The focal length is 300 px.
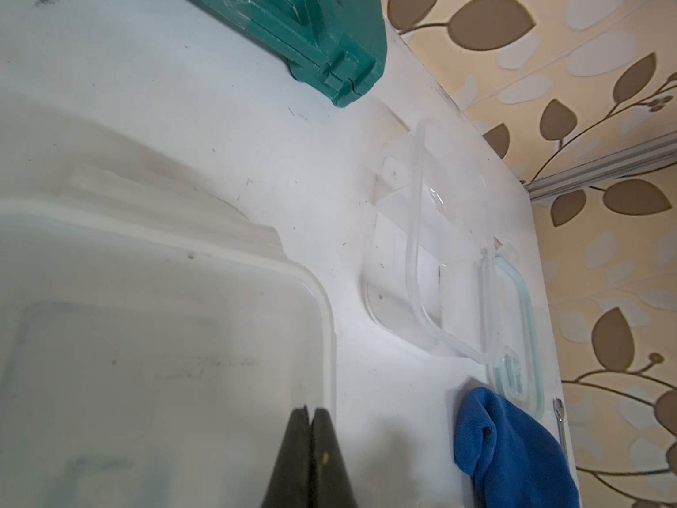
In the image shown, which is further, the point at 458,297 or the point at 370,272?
the point at 458,297

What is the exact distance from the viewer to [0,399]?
95mm

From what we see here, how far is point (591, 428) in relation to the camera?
589 millimetres

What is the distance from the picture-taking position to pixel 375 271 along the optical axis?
10.56 inches

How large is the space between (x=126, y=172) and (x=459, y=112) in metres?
0.524

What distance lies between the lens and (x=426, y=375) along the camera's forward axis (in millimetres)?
289

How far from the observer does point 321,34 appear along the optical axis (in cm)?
21.2

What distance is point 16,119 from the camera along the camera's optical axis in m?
0.115

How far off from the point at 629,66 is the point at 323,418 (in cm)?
67.8

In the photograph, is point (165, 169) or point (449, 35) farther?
point (449, 35)

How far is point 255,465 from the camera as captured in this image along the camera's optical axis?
0.510ft

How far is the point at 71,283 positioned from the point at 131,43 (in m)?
0.131

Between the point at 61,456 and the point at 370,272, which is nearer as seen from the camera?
the point at 61,456

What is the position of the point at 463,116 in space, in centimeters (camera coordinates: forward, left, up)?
(52.6, -20.8, 21.8)

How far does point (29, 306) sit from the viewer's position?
105 millimetres

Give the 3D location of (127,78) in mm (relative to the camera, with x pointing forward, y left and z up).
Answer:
(152, 116, 90)

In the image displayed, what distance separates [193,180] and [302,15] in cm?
14.6

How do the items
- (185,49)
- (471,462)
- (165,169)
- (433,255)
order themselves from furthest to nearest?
(433,255), (471,462), (185,49), (165,169)

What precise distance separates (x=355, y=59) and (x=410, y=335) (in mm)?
225

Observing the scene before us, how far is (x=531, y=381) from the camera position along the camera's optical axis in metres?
0.452

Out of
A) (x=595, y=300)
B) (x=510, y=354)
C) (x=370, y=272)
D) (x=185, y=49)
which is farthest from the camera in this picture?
(x=595, y=300)

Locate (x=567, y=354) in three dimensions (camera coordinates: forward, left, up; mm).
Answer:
(645, -461, -192)

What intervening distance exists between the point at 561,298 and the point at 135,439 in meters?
0.792
